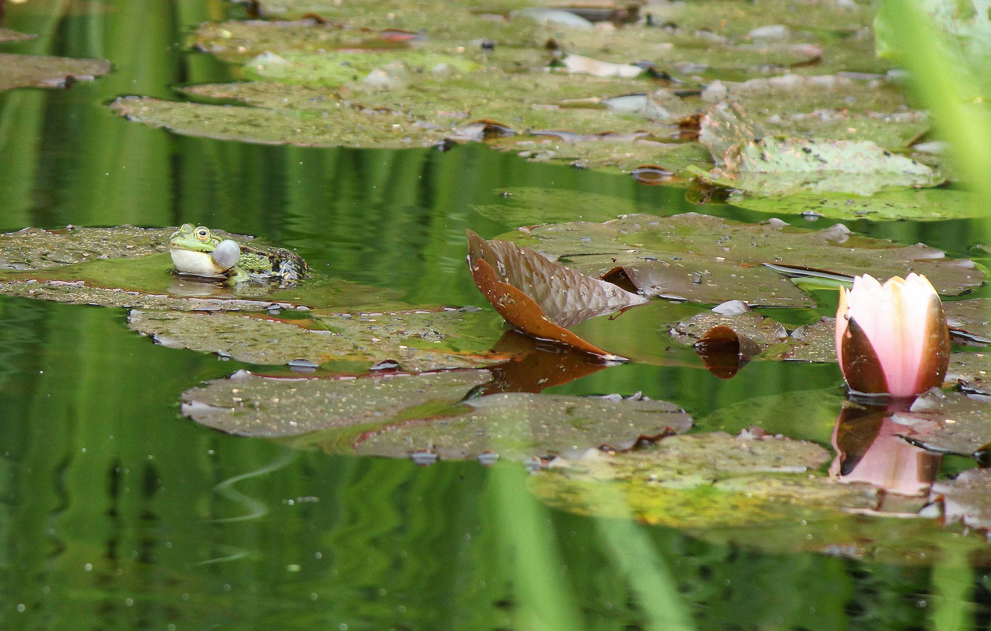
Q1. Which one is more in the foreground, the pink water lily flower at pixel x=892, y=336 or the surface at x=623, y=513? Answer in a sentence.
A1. Between the pink water lily flower at pixel x=892, y=336 and the surface at x=623, y=513, the lens is nearest to the surface at x=623, y=513.

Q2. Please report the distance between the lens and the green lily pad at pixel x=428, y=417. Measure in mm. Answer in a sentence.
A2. The distance between the lens and the green lily pad at pixel x=428, y=417 is 697 millimetres.

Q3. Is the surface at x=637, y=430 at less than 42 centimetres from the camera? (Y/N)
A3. N.

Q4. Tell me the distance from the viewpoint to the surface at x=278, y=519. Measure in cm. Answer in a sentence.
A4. The range from the camera to the surface at x=278, y=519 is 62.5 centimetres.

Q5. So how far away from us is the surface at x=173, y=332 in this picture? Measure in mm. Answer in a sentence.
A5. From the viewpoint of this photo, the surface at x=173, y=332 is 770 millimetres away.

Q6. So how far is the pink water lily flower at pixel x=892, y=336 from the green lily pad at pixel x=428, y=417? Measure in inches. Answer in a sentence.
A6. Measured in 3D, the distance from the pink water lily flower at pixel x=892, y=336 to the green lily pad at pixel x=428, y=417 is 8.9 inches.

